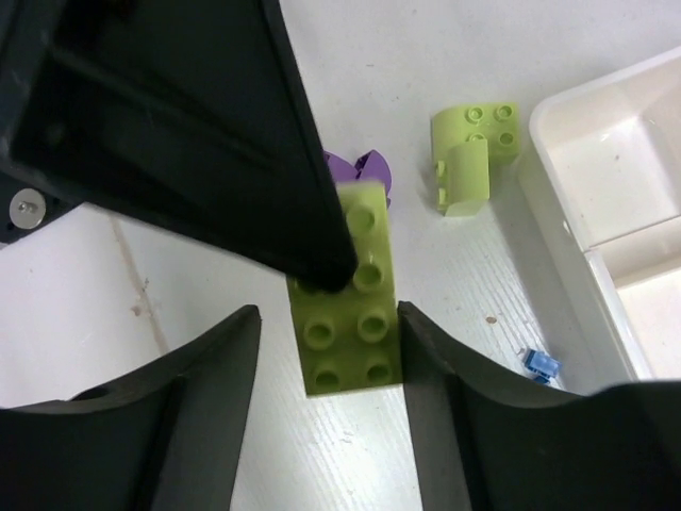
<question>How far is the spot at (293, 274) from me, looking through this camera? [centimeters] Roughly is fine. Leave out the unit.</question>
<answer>11</answer>
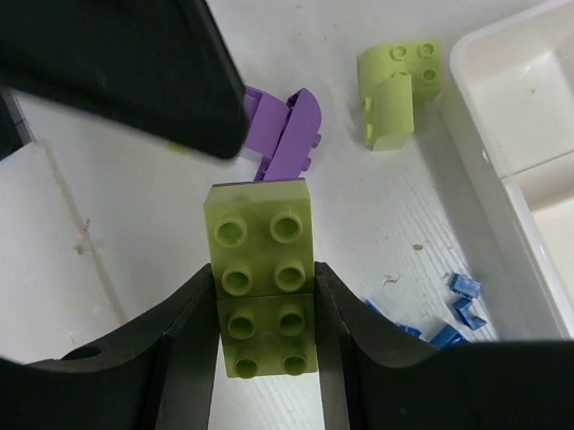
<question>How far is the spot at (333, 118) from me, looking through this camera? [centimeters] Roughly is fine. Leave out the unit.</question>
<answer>28</answer>
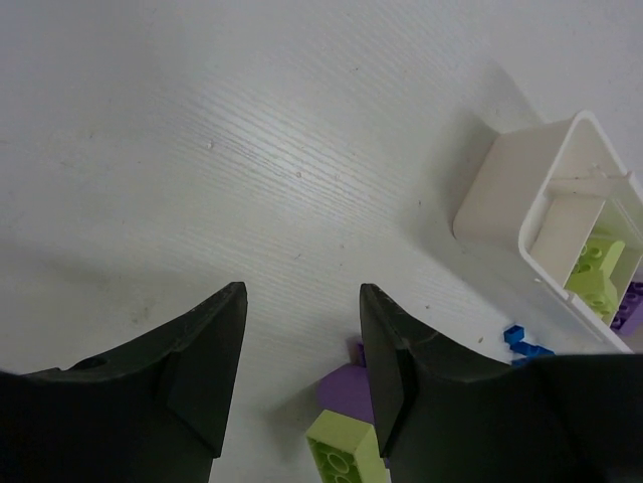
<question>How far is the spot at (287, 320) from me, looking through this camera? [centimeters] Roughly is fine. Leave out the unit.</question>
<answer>22</answer>
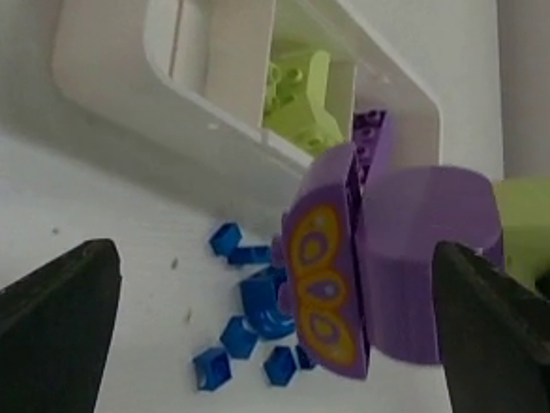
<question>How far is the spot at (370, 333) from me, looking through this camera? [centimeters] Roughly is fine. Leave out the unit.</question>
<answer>20</answer>
